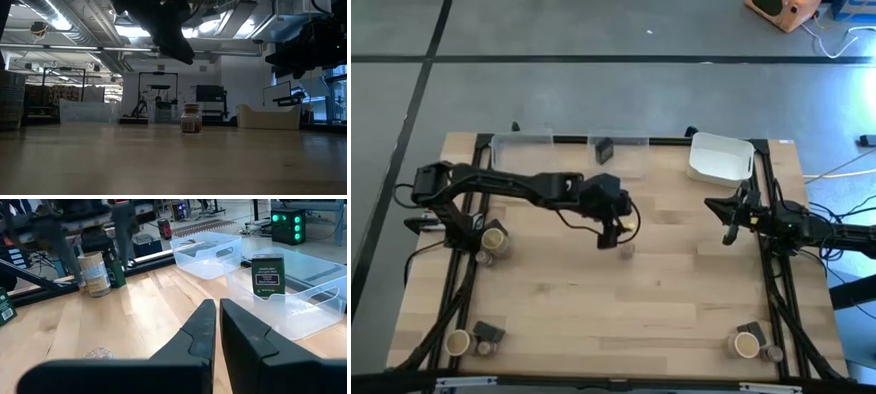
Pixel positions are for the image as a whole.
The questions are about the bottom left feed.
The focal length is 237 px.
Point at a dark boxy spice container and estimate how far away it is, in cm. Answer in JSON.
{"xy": [267, 277], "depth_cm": 45.4}
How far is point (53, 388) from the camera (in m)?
0.034
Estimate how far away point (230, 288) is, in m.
0.490
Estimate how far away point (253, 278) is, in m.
0.470
